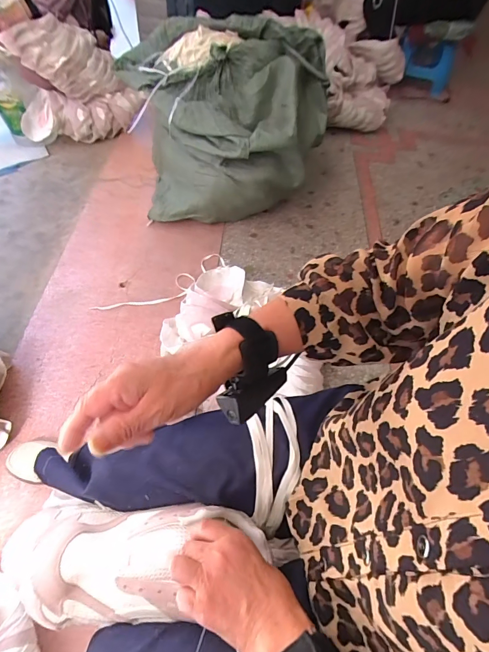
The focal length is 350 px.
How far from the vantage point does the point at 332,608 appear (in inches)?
12.38

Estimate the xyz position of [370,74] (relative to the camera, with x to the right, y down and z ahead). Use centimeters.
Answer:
(66.0, -131.8, 183.0)

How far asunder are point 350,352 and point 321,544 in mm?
180

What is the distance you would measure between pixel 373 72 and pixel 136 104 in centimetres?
128.8

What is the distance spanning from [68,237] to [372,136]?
1.54 metres

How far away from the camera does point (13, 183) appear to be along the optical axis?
1.35m

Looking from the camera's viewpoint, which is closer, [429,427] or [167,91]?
[429,427]

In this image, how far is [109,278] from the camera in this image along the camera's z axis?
1108mm

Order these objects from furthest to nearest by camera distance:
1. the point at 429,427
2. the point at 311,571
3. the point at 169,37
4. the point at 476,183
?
the point at 476,183, the point at 169,37, the point at 311,571, the point at 429,427

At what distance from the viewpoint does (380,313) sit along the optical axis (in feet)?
1.04

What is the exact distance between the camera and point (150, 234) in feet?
3.99

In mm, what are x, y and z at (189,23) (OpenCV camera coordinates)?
(-173, -953, 1097)

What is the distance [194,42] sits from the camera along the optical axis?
1079mm

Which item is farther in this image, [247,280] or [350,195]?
[350,195]

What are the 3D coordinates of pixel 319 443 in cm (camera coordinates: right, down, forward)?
(8.2, 12.9, 39.1)

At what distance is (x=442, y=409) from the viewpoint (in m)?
0.21

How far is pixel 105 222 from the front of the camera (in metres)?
1.24

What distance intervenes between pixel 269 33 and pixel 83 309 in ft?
3.47

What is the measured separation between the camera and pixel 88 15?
144.5cm

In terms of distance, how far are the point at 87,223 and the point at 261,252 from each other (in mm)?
620

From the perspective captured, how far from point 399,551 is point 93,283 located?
3.535ft

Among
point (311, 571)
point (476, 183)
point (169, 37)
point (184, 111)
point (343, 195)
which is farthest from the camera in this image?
point (476, 183)

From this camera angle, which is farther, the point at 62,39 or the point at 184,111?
the point at 62,39
